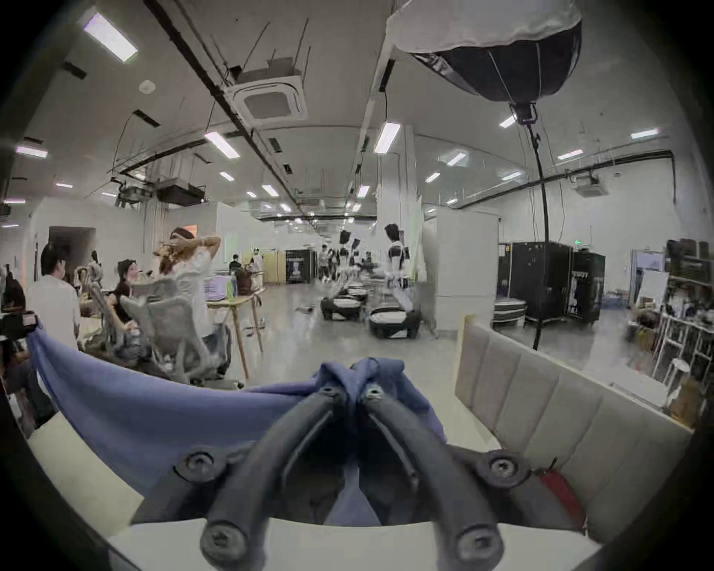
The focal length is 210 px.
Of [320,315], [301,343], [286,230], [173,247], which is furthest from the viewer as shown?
[286,230]

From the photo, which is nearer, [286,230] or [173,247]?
[173,247]

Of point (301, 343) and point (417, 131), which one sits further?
point (417, 131)

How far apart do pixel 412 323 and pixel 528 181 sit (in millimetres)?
6489

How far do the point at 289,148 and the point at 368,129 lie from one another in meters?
2.649

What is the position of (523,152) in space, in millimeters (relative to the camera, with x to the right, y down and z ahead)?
(5652, -4531, 4760)

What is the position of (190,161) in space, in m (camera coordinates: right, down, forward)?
(-5.326, -3.986, 4.618)

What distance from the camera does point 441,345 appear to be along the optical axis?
8.328ft

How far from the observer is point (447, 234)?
2.691 m

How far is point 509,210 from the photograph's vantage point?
584.2 centimetres

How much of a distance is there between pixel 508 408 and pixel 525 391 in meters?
0.104

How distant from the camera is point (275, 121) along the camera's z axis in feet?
8.055

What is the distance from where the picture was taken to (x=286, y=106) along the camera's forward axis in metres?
2.145

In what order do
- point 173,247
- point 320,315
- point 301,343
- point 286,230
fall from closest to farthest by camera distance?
point 173,247 < point 301,343 < point 320,315 < point 286,230

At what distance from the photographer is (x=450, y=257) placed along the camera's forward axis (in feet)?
8.960

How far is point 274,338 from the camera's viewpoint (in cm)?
278.9

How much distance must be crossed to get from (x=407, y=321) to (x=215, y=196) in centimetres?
736.8

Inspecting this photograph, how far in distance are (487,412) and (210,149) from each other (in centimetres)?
783.6

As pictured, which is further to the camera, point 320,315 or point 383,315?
point 320,315

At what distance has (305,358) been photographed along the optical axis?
2.267 m

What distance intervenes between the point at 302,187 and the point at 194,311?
25.389 ft

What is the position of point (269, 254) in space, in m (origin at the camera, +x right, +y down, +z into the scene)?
(-3.196, -1.152, 7.218)

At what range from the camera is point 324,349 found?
2528mm
